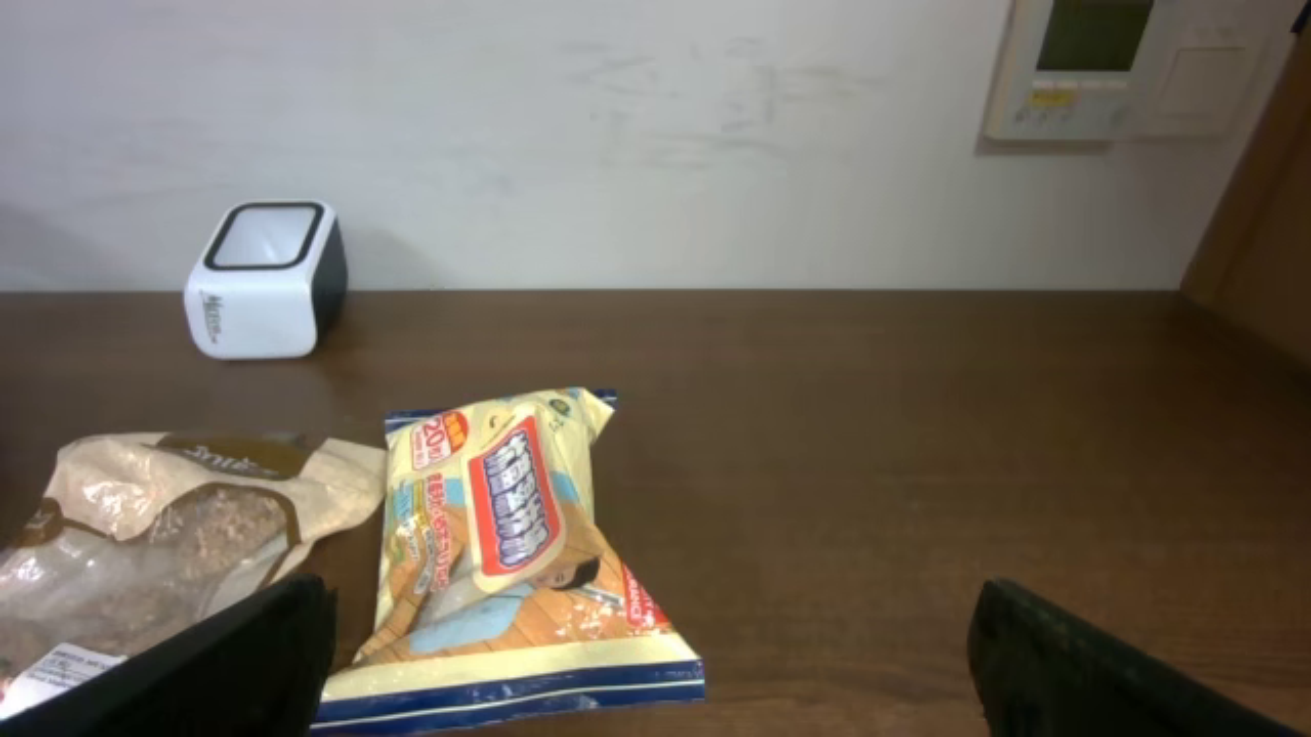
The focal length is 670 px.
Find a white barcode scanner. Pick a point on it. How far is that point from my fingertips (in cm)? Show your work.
Where the fingertips would meet: at (648, 610), depth ≈ 9.5 cm
White barcode scanner: at (267, 285), depth ≈ 48.0 cm
Forward = object depth - fingertip depth = 48.0 - 9.5 = 38.5 cm
Right of the fingertips ≈ -27.8 cm
Down from the fingertips ≈ -9.3 cm
Distance = √(forward² + right² + down²) = √(38.5² + (-27.8)² + (-9.3)²) = 48.4 cm
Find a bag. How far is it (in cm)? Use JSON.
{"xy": [521, 631], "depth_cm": 23.3}
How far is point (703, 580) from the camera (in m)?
0.323
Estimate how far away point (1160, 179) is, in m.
0.623
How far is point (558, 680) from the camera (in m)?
0.228
